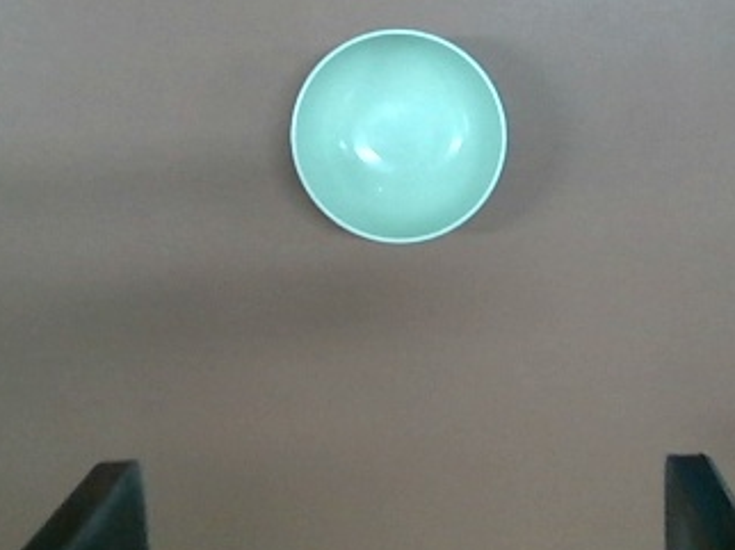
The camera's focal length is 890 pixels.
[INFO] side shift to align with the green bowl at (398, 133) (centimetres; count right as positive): -3.2
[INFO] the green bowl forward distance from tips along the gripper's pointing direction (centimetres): 44.5
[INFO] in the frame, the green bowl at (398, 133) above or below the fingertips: above
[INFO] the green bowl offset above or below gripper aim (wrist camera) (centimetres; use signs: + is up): 1.8
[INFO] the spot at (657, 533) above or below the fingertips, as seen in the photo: below
